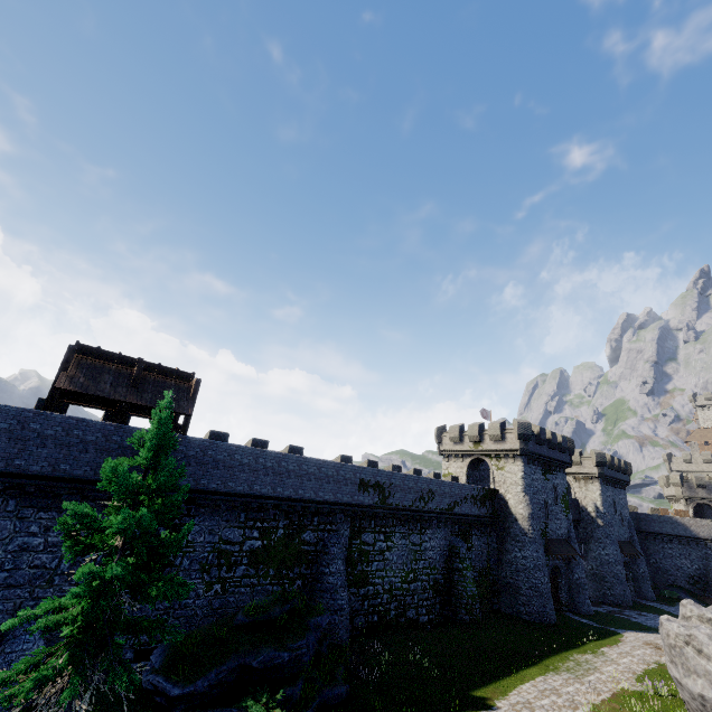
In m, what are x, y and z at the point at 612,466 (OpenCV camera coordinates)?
(34.49, 14.89, 47.91)

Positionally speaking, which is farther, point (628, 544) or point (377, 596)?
point (628, 544)

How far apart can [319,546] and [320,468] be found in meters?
4.86

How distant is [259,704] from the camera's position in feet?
40.0

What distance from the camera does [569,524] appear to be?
126 ft

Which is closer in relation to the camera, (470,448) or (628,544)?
(470,448)

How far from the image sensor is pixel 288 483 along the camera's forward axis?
72.2ft

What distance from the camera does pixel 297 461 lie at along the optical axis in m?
22.7

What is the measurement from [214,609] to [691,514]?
234 feet

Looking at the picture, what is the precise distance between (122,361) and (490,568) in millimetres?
34939

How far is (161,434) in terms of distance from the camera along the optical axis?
12049 mm

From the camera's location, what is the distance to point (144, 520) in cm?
1031

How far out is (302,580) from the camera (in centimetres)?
2181

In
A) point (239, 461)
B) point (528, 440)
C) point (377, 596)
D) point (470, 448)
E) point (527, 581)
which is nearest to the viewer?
point (239, 461)

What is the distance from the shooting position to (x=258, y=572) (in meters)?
20.3

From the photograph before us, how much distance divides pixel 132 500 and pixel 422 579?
78.9 feet

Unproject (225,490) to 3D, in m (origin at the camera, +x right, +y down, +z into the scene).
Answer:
(-7.11, 7.40, 19.56)

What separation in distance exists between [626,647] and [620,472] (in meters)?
31.2

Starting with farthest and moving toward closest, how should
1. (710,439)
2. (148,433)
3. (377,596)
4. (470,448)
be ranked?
(710,439), (470,448), (377,596), (148,433)

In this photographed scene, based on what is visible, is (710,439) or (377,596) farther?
(710,439)

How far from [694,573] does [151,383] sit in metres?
72.8

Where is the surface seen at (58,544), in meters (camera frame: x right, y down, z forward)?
(-12.72, 8.11, 15.37)

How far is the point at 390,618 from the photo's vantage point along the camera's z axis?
25218mm
